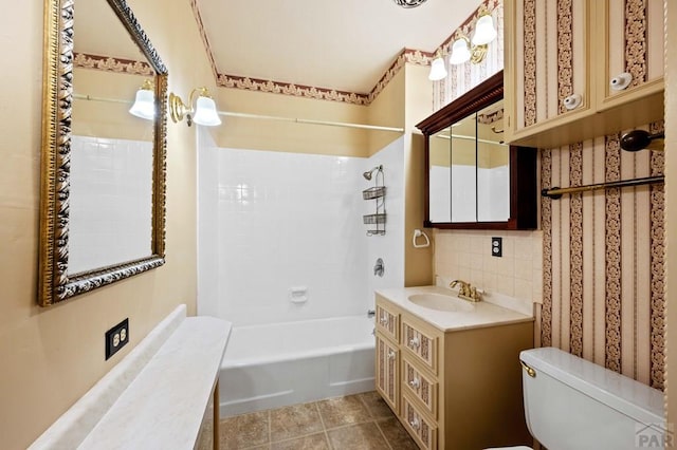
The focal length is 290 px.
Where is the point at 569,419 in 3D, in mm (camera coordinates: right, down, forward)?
(850, 718, 1049)

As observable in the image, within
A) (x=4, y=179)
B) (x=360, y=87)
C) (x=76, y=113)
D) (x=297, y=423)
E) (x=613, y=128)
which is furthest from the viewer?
(x=360, y=87)

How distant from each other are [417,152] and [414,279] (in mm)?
1024

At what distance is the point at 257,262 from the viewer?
2809 millimetres

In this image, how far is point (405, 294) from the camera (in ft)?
6.52

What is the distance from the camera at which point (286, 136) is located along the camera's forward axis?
2885 millimetres

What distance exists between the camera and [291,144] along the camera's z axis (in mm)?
2898

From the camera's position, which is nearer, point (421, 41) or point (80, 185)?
point (80, 185)

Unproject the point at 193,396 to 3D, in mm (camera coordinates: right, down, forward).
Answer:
(-449, 531, 880)

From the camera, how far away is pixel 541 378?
1.17 m

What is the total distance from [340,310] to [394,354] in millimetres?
1237

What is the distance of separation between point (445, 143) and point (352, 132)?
1245mm

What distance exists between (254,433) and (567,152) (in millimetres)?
2343

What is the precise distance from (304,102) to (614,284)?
2.73m

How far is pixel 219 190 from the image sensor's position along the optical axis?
2.71 meters

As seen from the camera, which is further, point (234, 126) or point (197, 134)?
point (234, 126)

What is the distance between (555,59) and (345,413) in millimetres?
2278

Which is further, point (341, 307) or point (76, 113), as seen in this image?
point (341, 307)

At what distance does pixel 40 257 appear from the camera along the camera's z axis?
2.05 ft

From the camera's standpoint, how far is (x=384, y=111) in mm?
2676

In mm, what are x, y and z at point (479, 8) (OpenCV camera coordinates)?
(894, -1369, 1805)

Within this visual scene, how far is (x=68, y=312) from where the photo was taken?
0.72 m

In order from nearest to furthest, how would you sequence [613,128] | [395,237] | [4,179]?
[4,179] → [613,128] → [395,237]
